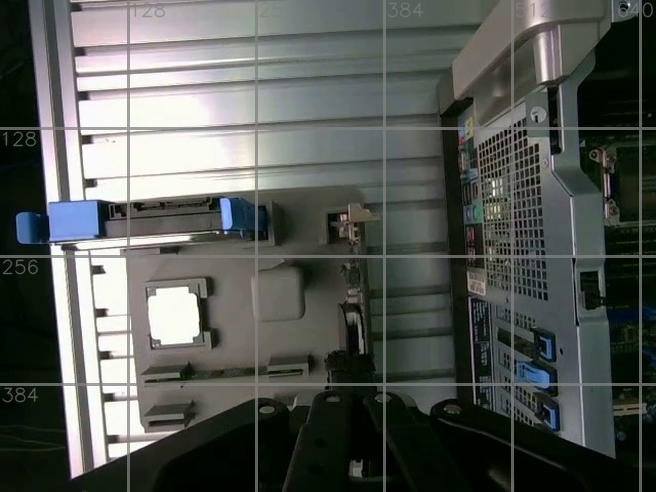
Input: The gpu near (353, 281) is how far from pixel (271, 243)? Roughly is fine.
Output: 75 millimeters
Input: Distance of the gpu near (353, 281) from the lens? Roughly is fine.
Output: 297 millimeters
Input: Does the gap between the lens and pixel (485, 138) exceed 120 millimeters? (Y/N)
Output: Y
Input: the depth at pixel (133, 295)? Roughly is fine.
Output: 360 millimeters
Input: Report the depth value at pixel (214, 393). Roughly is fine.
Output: 364 millimeters
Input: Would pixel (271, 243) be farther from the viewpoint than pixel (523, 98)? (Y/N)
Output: Y
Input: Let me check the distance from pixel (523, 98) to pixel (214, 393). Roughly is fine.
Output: 334 millimeters
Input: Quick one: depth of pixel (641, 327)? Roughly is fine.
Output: 357 millimeters
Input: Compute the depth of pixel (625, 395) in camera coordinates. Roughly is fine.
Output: 355 millimeters
